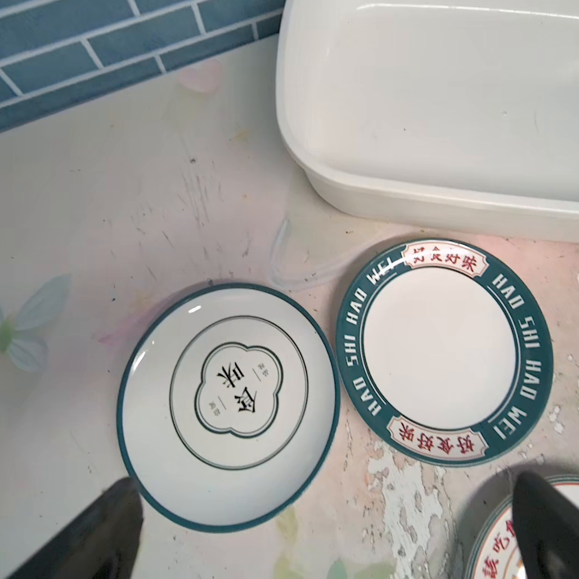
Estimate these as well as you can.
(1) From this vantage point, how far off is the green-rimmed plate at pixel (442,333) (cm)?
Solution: Around 33.6 cm.
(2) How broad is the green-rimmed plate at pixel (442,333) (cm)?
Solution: roughly 18.0 cm
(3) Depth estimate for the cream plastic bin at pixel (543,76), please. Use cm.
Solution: 42.5 cm, roughly.
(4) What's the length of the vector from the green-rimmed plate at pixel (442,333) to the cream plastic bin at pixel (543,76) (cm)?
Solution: It comes to 30.7 cm.
